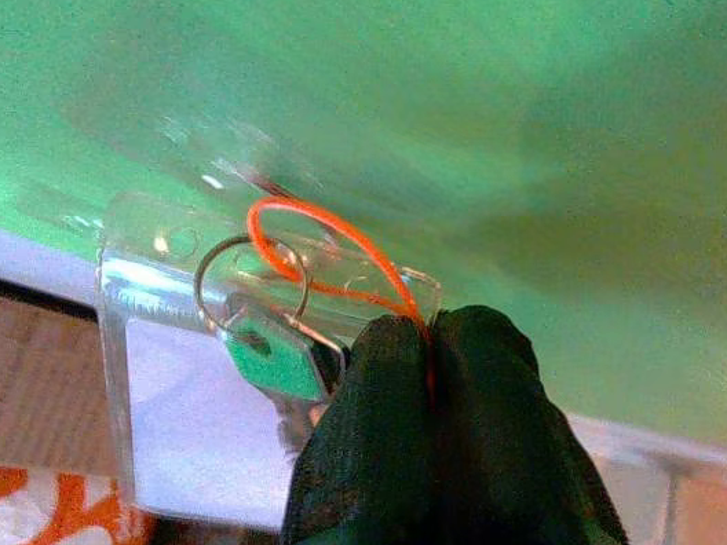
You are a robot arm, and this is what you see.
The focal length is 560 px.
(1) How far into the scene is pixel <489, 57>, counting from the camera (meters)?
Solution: Around 0.063 m.
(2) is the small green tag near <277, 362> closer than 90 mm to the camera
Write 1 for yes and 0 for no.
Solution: 0
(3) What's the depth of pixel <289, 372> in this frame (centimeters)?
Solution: The depth is 11.6 cm.
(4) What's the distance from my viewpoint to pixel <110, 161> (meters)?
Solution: Around 0.124 m.
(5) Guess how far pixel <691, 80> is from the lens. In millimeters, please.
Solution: Roughly 59 mm from the viewpoint.
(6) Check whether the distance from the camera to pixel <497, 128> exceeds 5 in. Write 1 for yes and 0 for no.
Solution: 0
